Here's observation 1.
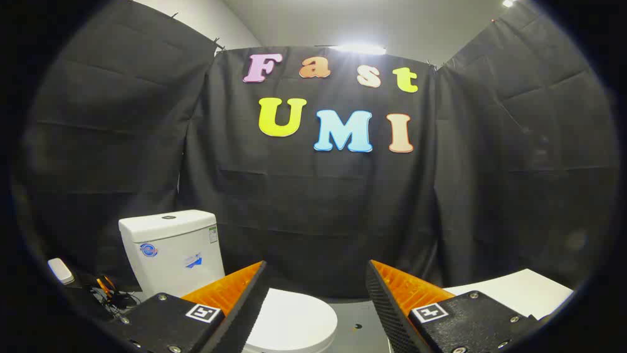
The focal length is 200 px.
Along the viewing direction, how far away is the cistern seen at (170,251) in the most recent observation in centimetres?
44.6 centimetres

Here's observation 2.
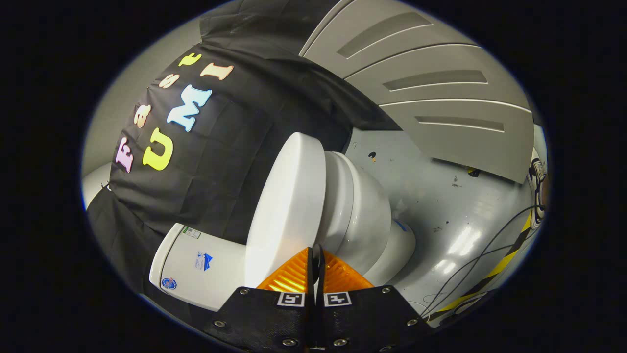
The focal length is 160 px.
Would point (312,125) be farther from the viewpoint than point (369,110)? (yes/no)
yes

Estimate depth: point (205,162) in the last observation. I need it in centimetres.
90.3 centimetres

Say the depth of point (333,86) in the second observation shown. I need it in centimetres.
85.9 centimetres

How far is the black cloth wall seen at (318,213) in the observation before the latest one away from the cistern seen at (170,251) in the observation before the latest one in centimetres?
91.2 centimetres

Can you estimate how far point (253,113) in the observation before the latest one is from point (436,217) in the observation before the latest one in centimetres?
145.7 centimetres

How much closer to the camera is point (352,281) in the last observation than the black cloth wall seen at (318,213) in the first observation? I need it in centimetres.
114.8 centimetres

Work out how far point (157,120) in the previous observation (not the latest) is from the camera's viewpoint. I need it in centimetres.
97.7 centimetres

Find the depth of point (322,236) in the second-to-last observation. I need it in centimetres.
121.9 centimetres

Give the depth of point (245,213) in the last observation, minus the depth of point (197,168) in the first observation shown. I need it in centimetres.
-18.8 centimetres

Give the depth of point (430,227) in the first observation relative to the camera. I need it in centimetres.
106.4 centimetres

